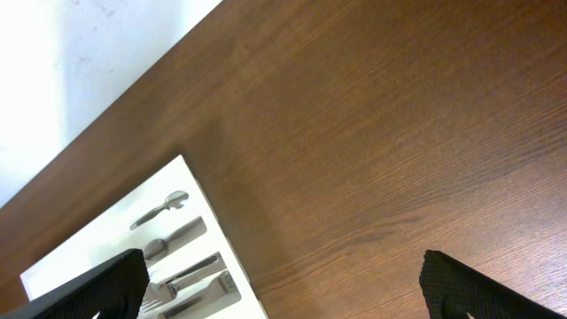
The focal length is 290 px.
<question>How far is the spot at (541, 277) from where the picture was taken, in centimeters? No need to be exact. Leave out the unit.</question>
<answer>31</answer>
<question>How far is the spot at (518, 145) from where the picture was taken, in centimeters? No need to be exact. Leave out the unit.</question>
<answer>32</answer>
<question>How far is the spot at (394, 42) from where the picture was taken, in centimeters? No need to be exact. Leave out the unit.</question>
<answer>36</answer>
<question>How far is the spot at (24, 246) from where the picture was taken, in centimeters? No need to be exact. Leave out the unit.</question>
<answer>60</answer>
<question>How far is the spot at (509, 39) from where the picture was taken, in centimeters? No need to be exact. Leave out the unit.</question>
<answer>32</answer>
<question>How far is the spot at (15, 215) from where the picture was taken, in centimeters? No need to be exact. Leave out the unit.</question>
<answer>62</answer>
